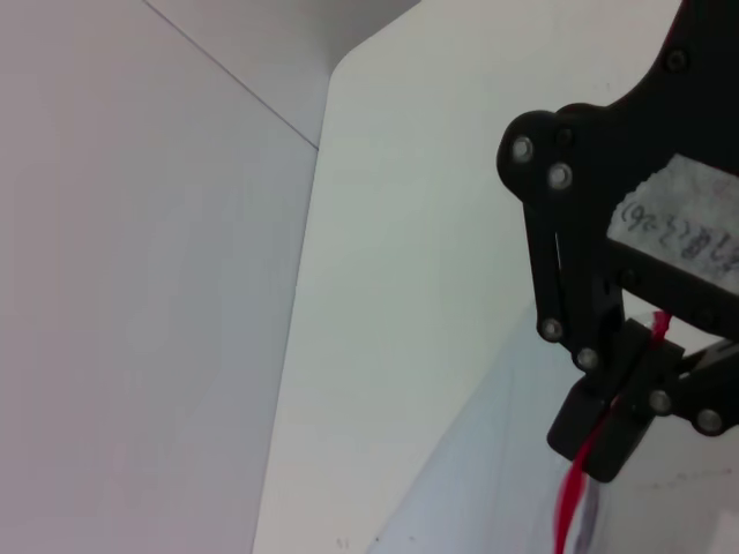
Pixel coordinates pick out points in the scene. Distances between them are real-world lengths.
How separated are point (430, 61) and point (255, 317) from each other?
0.18m

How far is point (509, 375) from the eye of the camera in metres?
0.26

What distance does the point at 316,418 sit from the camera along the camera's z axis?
0.38 meters

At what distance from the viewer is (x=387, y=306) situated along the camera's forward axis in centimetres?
34.6

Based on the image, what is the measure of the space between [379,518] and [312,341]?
13.2 cm

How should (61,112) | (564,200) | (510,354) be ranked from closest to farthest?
(564,200) < (510,354) < (61,112)

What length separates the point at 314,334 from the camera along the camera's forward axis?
41.2cm

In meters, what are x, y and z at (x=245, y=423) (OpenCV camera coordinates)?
(-0.070, 0.086, 0.425)

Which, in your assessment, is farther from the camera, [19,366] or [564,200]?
[19,366]

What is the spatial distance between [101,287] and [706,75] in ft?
1.10

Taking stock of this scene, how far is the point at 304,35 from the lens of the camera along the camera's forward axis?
0.47 meters

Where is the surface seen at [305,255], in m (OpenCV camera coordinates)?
(-0.037, -0.016, 0.455)

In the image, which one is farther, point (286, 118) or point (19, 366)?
point (286, 118)

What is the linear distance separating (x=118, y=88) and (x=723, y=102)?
35.5cm

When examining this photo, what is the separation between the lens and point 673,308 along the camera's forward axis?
8.6 cm

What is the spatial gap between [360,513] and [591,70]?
0.21 metres

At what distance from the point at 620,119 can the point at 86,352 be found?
0.33m

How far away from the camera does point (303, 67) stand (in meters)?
0.47

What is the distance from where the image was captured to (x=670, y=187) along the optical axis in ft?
0.27

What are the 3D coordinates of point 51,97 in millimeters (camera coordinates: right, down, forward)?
(-154, -91, 352)

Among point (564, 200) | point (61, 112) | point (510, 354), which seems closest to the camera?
point (564, 200)

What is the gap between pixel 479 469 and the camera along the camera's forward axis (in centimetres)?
25.8

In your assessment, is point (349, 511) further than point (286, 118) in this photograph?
No
